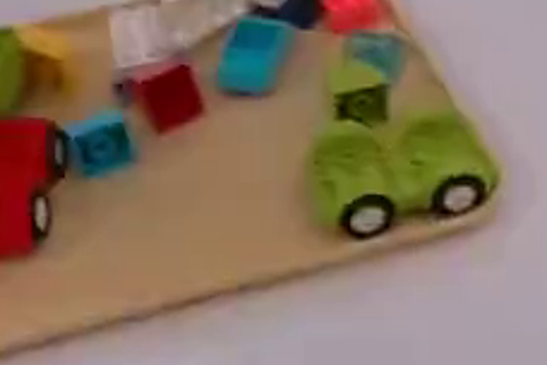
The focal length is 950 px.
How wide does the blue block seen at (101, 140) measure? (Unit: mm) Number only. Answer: 31
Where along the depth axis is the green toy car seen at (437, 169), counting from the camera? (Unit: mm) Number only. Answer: 480
